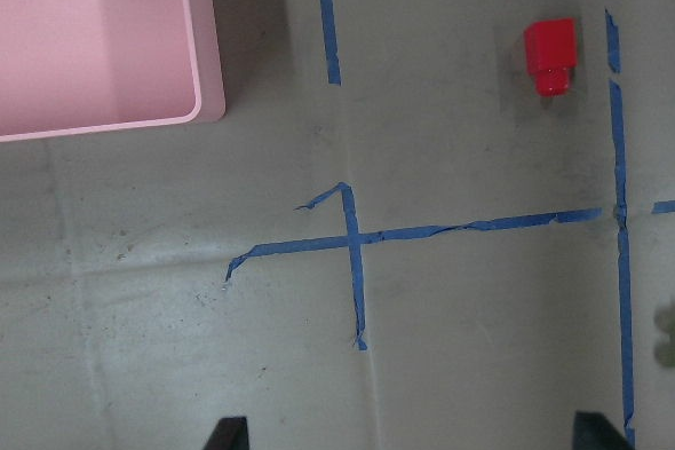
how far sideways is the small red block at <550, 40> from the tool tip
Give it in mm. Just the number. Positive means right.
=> 130
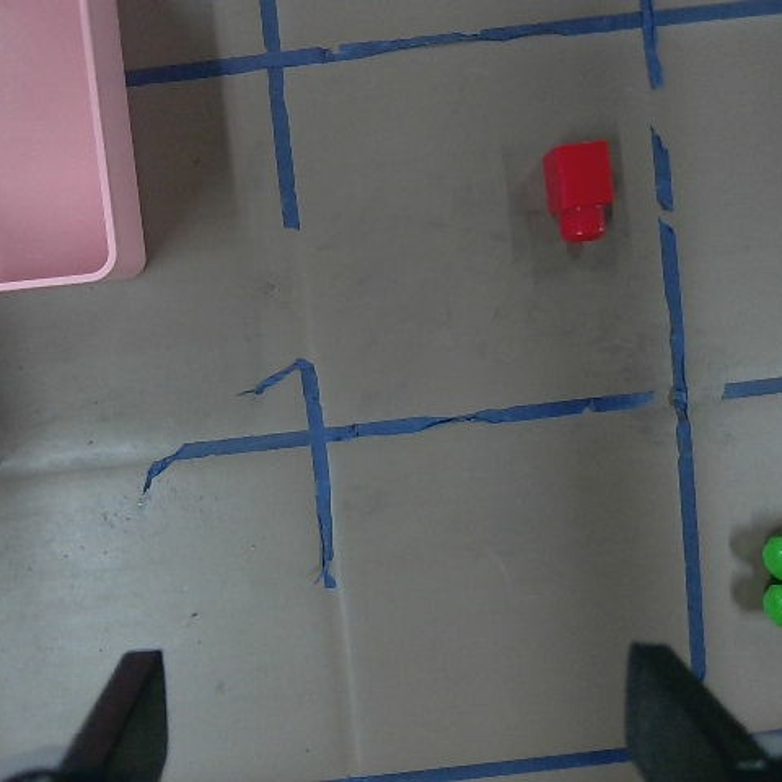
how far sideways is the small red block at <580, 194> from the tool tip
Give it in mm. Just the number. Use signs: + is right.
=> 132
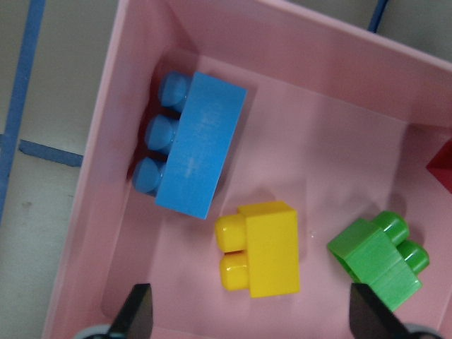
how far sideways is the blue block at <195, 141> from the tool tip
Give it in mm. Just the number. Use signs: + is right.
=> -35
